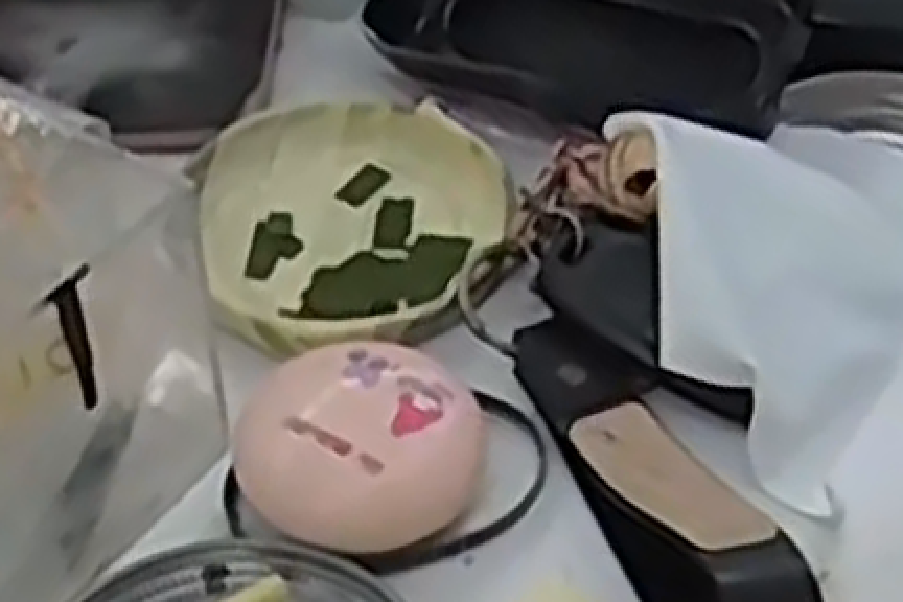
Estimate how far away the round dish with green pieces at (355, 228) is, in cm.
38.6
